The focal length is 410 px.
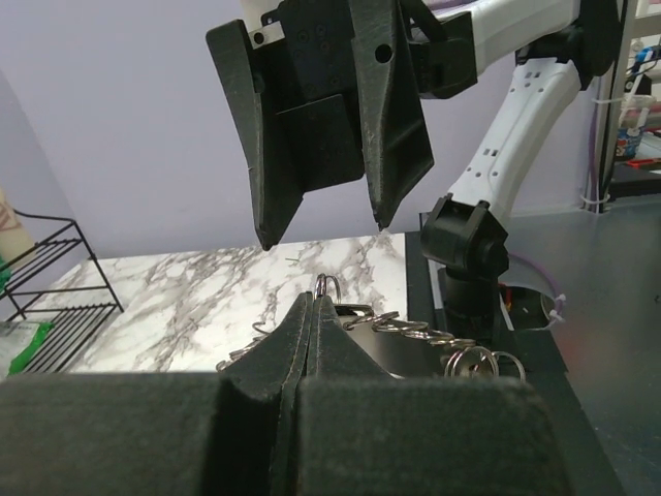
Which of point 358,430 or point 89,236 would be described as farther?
point 89,236

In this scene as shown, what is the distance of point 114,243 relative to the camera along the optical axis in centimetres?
91.3

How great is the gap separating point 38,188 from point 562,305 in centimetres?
94.7

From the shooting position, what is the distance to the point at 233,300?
644mm

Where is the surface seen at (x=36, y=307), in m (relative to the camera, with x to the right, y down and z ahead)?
(-0.545, 0.100, 0.735)

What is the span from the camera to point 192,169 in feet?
2.607

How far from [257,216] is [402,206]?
626mm

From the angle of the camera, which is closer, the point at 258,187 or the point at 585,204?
the point at 258,187

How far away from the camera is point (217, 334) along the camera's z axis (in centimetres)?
57.4

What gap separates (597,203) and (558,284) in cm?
25.4

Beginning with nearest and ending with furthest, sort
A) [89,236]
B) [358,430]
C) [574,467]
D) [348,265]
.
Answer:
[358,430] → [574,467] → [348,265] → [89,236]

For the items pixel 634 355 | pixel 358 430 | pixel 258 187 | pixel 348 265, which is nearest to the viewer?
pixel 358 430

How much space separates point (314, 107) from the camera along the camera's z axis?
0.225 meters

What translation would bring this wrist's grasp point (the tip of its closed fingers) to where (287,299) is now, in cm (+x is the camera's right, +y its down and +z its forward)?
(-6.4, 5.2, 47.2)

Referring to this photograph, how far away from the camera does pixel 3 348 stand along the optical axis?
1.571ft

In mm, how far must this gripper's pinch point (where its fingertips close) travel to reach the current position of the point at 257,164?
80

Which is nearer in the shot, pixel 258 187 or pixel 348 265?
pixel 258 187

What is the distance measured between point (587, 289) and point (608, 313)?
0.052 metres

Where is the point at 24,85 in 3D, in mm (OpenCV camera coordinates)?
(-582, -315, 754)

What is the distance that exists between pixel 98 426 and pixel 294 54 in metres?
0.218

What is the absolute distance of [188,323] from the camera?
0.606 m

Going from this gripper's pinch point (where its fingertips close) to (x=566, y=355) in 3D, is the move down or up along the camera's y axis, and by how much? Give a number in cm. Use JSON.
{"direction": "down", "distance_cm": 9.2}

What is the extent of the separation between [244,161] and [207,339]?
14.22 inches

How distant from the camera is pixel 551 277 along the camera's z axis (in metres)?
0.556

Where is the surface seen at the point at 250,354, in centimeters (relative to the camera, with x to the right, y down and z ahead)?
(-1.8, 2.3, 9.0)

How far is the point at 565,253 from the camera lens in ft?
1.971

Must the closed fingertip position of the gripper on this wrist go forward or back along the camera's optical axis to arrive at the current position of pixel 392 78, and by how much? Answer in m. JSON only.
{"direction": "forward", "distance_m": 0.035}
